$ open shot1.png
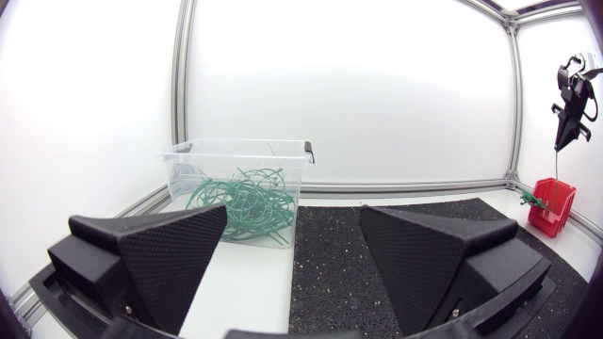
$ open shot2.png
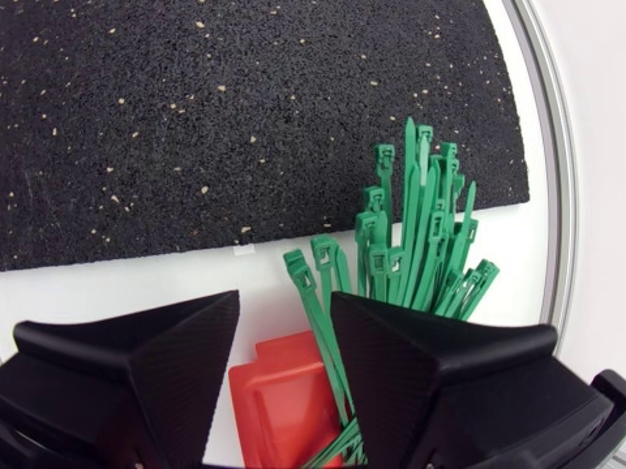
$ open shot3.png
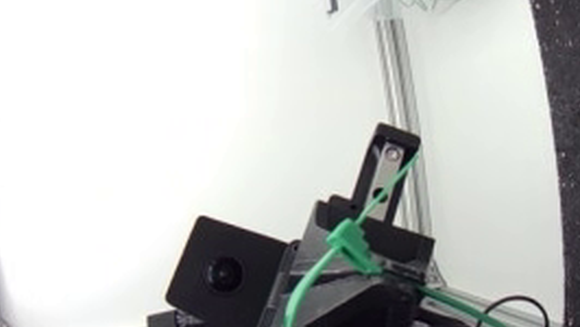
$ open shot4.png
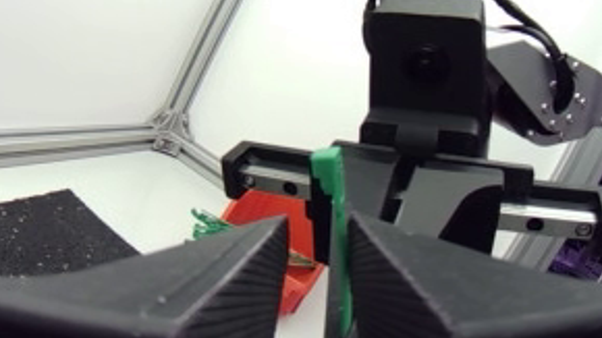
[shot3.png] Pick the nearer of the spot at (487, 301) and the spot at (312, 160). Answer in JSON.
{"value": "spot at (487, 301)"}
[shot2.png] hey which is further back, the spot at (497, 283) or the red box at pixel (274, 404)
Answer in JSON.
{"value": "spot at (497, 283)"}
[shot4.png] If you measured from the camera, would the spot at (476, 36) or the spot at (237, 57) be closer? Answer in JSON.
{"value": "spot at (476, 36)"}
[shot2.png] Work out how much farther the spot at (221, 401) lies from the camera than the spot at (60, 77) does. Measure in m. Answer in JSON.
{"value_m": 0.08}
